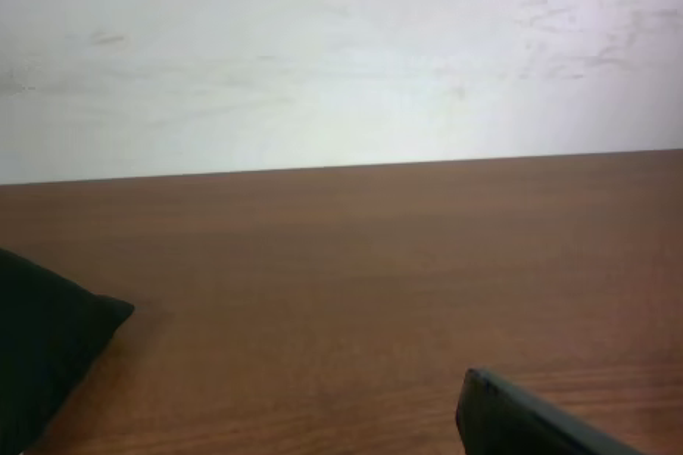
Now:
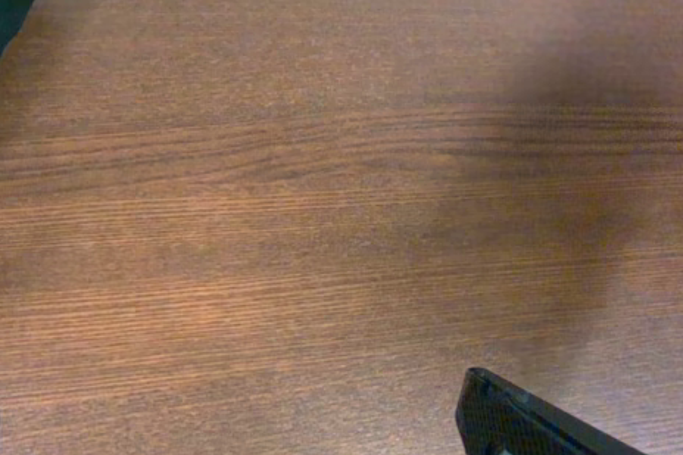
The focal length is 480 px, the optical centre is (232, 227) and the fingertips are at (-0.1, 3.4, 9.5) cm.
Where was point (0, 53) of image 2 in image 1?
[88, 370]
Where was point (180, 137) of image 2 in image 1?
[235, 428]
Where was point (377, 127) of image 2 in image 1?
[416, 404]
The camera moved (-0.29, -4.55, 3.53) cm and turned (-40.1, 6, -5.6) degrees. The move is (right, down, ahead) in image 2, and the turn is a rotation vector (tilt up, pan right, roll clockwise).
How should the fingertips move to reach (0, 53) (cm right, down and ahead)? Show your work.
In image 1: (88, 370)
Lens distortion: small
Corrected for the turn = (88, 370) rotated by (40.1, -6, 5.6) degrees = (23, -3)
Disparity in y = -3 - 53 = -56 px
Pixels from centre = -3 - 227 = -230 px
Depth = (focal length * move down - pixels from centre * move ahead) / disparity = (480 * (-4.55) - (-230) * 3.53) / (-56) = (-2184 - (-811.9)) / (-56) = -1372.1 / (-56) = 24.5 cm
Right of the camera ≈ -12.0 cm
Down from the camera ≈ -9.0 cm
Offset = (right, down, depth) - fingertips = (-12.0, -9.0, 24.5) - (-0.1, 3.4, 9.5) = (-11.9, -12.4, 15.0) cm
Would the fingertips close on that exact spot? no
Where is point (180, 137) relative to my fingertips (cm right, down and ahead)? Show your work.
In image 1: (235, 428)
Lens distortion: small
Corrected for the turn = (235, 428) rotated by (40.1, -6, 5.6) degrees = (181, 74)
Disparity in y = 74 - 137 = -63 px
Pixels from centre = 74 - 227 = -153 px
Depth = (focal length * move down - pixels from centre * move ahead) / disparity = (480 * (-4.55) - (-153) * 3.53) / (-63) = (-2184 - (-540.09)) / (-63) = -1643.91 / (-63) = 26.1 cm
Right of the camera = (x - centre x) * depth / focal length = (180 - 232) * 26.1 / 480 = -2.8 cm
Down from the camera = (y - centre y) * depth / focal length = (137 - 227) * 26.1 / 480 = -4.9 cm
Offset = (right, down, depth) - fingertips = (-2.8, -4.9, 26.1) - (-0.1, 3.4, 9.5) = (-2.7, -8.3, 16.6) cm
Would the fingertips close on that exact spot? no
